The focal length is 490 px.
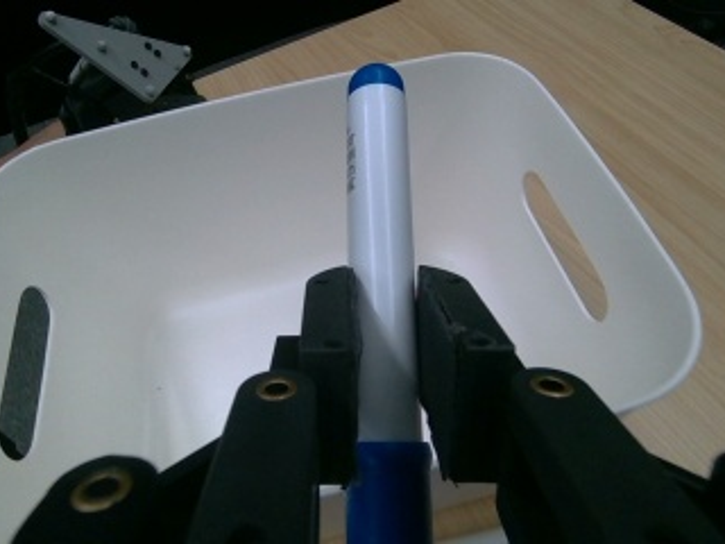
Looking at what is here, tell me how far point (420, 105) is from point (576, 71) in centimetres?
27.1

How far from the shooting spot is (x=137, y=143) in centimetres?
23.7

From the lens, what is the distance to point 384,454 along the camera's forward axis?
8.2 cm

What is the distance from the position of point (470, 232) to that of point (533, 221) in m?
0.070

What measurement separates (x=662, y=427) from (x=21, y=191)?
35.6 cm

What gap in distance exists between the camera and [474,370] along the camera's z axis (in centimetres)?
7.0

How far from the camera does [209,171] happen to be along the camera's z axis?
26.2 cm

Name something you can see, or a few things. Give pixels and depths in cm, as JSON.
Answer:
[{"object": "white bin", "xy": [599, 171], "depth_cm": 19.2}, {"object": "blue marker", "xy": [377, 205], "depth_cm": 9.5}]

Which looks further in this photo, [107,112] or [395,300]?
[107,112]

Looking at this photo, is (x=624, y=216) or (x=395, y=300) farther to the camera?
(x=624, y=216)

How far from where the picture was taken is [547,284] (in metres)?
0.252

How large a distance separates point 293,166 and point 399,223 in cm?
19.1

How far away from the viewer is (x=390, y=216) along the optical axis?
3.72 inches

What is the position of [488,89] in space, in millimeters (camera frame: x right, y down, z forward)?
(62, -90, 246)

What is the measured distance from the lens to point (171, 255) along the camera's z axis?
30.0 cm

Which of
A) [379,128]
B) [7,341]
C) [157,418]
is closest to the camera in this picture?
[379,128]

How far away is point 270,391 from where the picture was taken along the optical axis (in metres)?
0.065

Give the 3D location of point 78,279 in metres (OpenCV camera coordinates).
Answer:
(-0.159, 0.004, 0.267)
